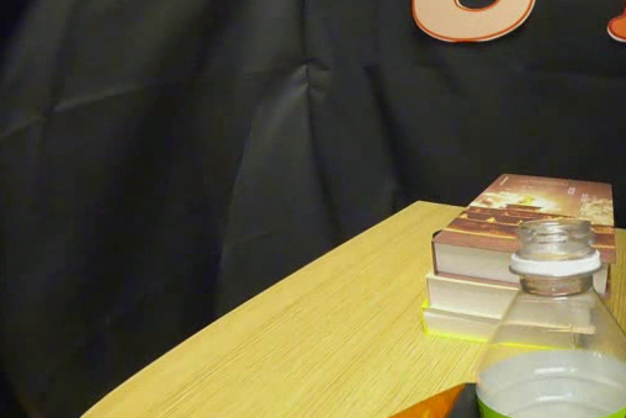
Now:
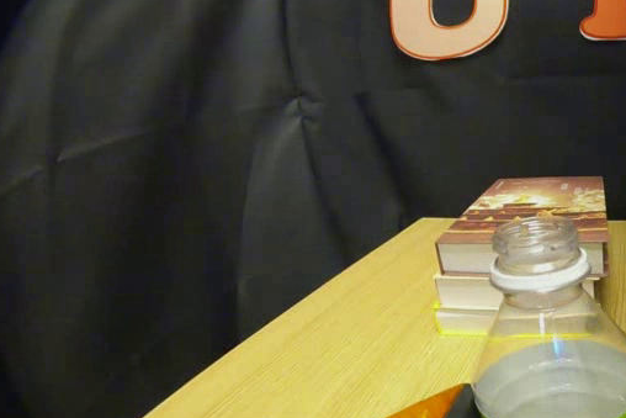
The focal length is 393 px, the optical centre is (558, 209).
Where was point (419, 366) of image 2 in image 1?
[400, 367]
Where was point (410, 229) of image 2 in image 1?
[405, 212]
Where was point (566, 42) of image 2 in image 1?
[590, 39]
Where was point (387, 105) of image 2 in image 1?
[398, 82]
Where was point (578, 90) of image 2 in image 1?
[597, 90]
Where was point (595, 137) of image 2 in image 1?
[607, 140]
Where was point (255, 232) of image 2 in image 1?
[246, 200]
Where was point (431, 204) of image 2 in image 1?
[430, 187]
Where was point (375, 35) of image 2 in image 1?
[395, 8]
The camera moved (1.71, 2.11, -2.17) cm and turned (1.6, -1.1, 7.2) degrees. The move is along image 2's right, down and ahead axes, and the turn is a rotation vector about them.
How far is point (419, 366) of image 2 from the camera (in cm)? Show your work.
Match in image 1: (400, 367)
Lens distortion: too large to triangulate
Estimated depth ≈ 36.1 cm
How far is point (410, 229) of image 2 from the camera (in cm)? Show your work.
Match in image 1: (405, 212)
Lens distortion: too large to triangulate
Estimated depth ≈ 77.3 cm
